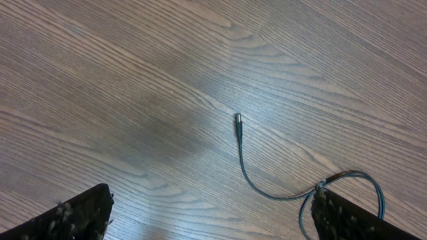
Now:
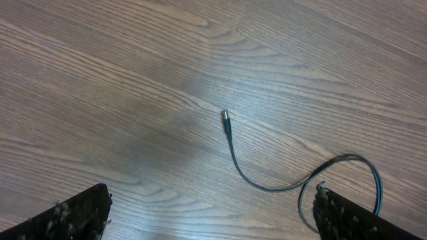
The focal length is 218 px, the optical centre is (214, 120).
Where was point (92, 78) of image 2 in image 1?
[110, 66]
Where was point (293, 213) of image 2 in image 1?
[294, 222]
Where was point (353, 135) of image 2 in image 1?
[361, 152]
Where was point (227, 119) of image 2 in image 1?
[240, 122]
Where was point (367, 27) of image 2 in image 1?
[389, 47]
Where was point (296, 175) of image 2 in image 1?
[301, 185]
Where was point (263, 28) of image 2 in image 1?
[286, 36]
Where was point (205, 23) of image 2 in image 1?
[229, 25]
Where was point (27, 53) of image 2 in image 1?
[49, 34]
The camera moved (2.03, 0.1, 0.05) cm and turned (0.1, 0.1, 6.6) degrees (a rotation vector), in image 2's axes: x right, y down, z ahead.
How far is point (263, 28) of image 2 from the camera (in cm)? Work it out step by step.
Same point in image 1: (286, 36)
Lens distortion: small
With the camera's turn undone = (286, 36) rotated by (-0.1, -0.1, -6.6) degrees = (275, 29)
Shift in x = 275 - 263 = 12 px
Pixels from centre = 275 - 214 = 61 px
Depth = (focal length * move right - pixels from centre * move ahead) / shift = (218 * 2.03 - 61 * 0.05) / 12 = (442.54 - 3.05) / 12 = 439.49 / 12 = 36.6 cm
